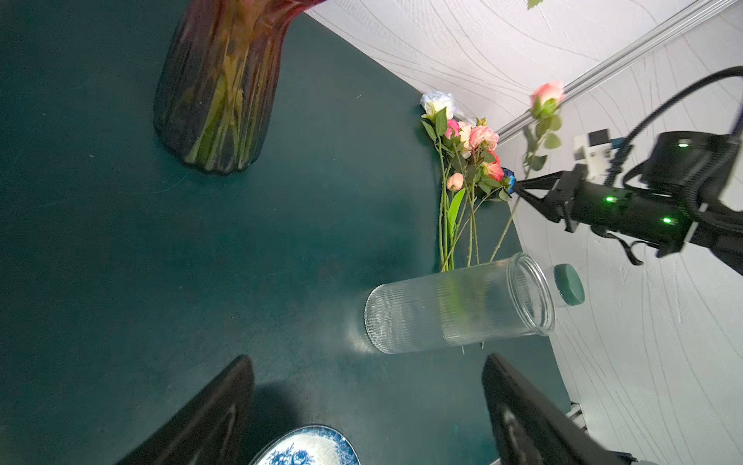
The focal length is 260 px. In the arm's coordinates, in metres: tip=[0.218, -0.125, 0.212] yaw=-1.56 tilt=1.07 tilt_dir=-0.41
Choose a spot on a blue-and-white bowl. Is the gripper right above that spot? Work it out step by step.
Blue-and-white bowl: at (313, 444)
Spot straight below the gripper: (237, 366)
Error right in the picture: about 0.068 m
Error up in the picture: about -0.059 m
Picture right, in the arm's axes = (cos(yaw), sin(yaw)) = (cos(-1.56), sin(-1.56)) = (0.011, -1.000)
Picture up, in the arm's axes = (-sin(yaw), cos(yaw)) = (1.000, 0.011)
Move = error right * picture right + error up * picture up = 0.068 * (0.011, -1.000) + (-0.059) * (1.000, 0.011) = (-0.058, -0.069) m
Target = tip + move = (0.218, -0.125) + (-0.058, -0.069) = (0.160, -0.194) m
Distance to move = sqrt((-0.058)^2 + (-0.069)^2) = 0.090 m
Lined up (within 0.02 m)? 0.090 >= 0.02, so no
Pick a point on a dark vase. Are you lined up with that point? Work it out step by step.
Dark vase: at (215, 92)
Spot straight below the gripper: (237, 366)
Error right in the picture: about -0.078 m
Error up in the picture: about 0.192 m
Picture right, in the arm's axes = (cos(yaw), sin(yaw)) = (cos(-1.56), sin(-1.56)) = (0.011, -1.000)
Picture up, in the arm's axes = (-sin(yaw), cos(yaw)) = (1.000, 0.011)
Move = error right * picture right + error up * picture up = -0.078 * (0.011, -1.000) + 0.192 * (1.000, 0.011) = (0.191, 0.080) m
Target = tip + move = (0.218, -0.125) + (0.191, 0.080) = (0.409, -0.045) m
Distance to move = sqrt(0.191^2 + 0.080^2) = 0.207 m
Lined up (within 0.02 m)? 0.207 >= 0.02, so no
